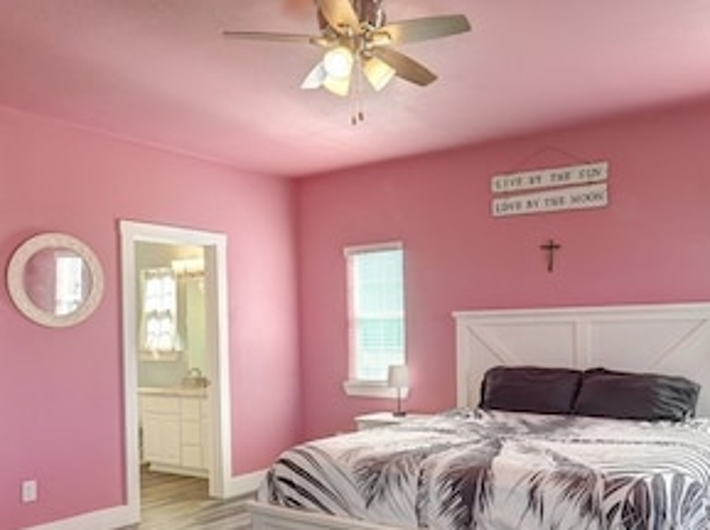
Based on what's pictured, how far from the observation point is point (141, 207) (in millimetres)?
5074

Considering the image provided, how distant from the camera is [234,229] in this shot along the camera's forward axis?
5689mm

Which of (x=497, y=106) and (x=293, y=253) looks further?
(x=293, y=253)

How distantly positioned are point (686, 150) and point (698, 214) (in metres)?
0.41

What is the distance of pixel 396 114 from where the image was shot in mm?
4320

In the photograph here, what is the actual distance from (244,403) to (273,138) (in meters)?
2.17

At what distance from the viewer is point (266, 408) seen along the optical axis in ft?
19.0

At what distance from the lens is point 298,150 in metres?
5.25

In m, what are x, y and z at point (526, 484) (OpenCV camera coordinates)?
(0.67, 0.86, 2.43)

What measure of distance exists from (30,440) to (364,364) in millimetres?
2532

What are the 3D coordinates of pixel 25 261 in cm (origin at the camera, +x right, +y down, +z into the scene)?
(-195, 2, 440)

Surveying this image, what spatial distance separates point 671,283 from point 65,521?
4.15 meters

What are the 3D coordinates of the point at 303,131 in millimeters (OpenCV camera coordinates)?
(-304, -871, 4724)

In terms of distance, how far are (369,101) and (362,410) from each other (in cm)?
270

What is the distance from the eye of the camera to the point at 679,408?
11.6ft

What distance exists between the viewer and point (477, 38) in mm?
3189

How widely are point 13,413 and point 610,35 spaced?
13.0 ft

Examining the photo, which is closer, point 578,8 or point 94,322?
point 578,8

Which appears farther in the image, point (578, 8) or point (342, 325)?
point (342, 325)

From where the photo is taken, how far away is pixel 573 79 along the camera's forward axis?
3637 millimetres

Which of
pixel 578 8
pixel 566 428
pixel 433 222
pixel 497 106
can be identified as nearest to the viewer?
pixel 578 8

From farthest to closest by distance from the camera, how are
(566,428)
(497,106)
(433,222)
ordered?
(433,222)
(497,106)
(566,428)

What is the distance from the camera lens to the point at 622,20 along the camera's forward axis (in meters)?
2.94
